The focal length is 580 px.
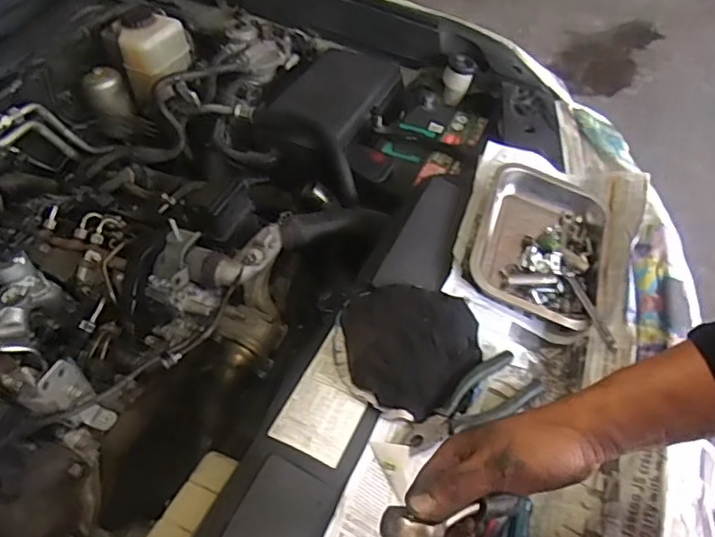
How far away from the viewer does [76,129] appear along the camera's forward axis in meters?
1.199

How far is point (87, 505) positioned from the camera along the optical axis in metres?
0.702

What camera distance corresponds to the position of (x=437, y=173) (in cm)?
104.5

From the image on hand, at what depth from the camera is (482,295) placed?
0.795m

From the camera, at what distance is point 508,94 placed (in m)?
1.184

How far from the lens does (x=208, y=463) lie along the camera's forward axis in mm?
620

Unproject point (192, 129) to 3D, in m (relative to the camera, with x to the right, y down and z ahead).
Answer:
(-0.353, -0.297, 1.247)

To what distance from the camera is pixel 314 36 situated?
4.303 ft

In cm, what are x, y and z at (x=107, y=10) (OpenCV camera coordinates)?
(-49.9, -51.5, 116.6)

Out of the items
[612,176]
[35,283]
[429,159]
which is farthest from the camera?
[429,159]

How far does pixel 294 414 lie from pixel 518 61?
2.852ft

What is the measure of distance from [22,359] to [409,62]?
36.18 inches

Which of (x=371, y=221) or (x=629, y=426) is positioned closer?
(x=629, y=426)

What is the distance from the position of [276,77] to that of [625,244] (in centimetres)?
78.3

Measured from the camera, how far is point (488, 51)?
3.876 ft

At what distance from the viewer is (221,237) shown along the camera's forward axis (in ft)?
2.865

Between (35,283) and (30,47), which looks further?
(30,47)

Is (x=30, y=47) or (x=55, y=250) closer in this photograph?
(x=55, y=250)

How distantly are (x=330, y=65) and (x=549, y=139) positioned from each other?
474 mm

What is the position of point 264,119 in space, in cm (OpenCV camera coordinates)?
(-16.8, -26.8, 105.2)

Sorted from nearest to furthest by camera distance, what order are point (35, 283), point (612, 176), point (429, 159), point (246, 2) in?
point (35, 283) → point (612, 176) → point (429, 159) → point (246, 2)

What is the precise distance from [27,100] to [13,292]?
0.435 m

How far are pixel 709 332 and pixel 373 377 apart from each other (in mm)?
354
